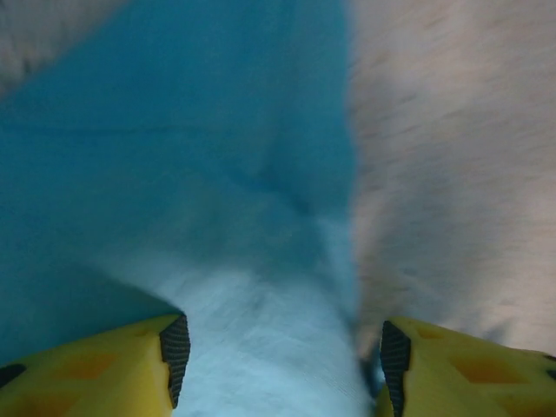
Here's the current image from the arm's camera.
Given the surface at x=347, y=71 and the surface at x=480, y=128, return the one farther from the camera. the surface at x=480, y=128
So how far is the surface at x=295, y=395 from the surface at x=480, y=128? 5.6 in
Say whether the surface at x=302, y=68 sits closer to the lens than the surface at x=295, y=395 does. Reply YES or NO. YES
For this image, is the surface at x=435, y=186 less than 2.3 in away from the camera? Reply YES or NO. NO
Tell me the distance between the camera and the surface at x=409, y=259. 5.9 in
distance camera the surface at x=226, y=320 4.2 in
